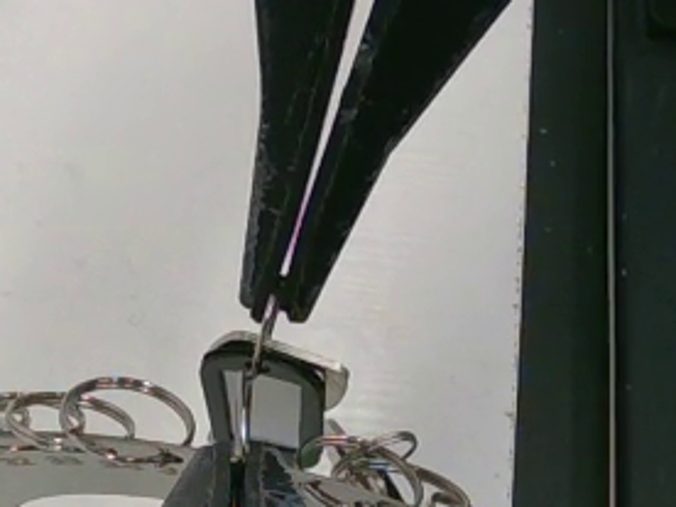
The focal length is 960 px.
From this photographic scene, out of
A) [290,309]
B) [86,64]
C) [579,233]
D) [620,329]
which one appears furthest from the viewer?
[86,64]

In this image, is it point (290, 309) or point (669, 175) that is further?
point (669, 175)

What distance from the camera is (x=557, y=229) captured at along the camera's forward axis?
0.40 meters

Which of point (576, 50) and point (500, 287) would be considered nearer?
point (500, 287)

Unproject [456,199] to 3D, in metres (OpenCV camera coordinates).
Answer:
(0.047, -0.021, 0.401)

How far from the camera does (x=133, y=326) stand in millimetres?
365

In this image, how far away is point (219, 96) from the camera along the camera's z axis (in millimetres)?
427

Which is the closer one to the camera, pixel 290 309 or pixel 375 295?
pixel 290 309

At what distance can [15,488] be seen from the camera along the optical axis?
168 mm

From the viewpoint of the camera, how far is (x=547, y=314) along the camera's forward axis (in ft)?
1.24

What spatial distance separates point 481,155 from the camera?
41.4 cm

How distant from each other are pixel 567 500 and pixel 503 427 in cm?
3.4

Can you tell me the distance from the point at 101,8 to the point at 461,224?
199 mm

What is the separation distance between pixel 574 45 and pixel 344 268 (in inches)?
6.16

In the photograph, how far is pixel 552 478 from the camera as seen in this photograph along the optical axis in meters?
0.34

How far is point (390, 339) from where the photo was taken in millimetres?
366

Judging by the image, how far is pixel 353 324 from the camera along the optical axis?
1.211 ft

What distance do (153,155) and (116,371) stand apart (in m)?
0.10

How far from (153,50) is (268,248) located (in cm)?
31.4

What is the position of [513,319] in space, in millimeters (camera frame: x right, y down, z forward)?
(66, 26, 374)

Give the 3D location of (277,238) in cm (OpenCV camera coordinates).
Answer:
(-0.9, -0.2, 14.9)

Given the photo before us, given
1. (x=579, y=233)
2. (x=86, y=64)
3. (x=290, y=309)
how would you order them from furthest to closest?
(x=86, y=64) → (x=579, y=233) → (x=290, y=309)

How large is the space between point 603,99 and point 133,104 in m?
0.20
